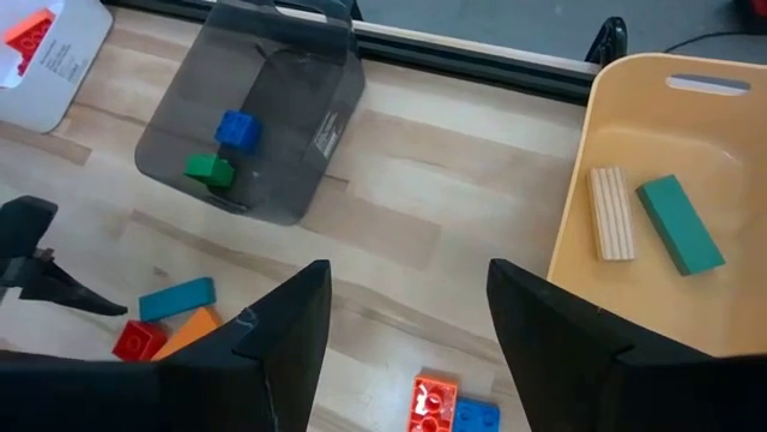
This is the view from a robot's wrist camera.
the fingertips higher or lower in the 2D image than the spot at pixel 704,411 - Higher.
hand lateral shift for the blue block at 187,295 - 0.193 metres left.
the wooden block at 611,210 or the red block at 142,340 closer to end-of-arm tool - The wooden block.
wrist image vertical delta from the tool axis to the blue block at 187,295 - 0.142 metres down.
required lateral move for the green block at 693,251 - Right.
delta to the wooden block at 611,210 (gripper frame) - 0.165 metres right; 0.046 metres down; 0.184 metres forward.
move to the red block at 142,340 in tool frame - 0.231 metres left; 0.175 metres down; 0.194 metres forward.
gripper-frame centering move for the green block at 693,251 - 0.213 metres right; 0.066 metres down.
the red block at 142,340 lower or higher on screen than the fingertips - Lower.
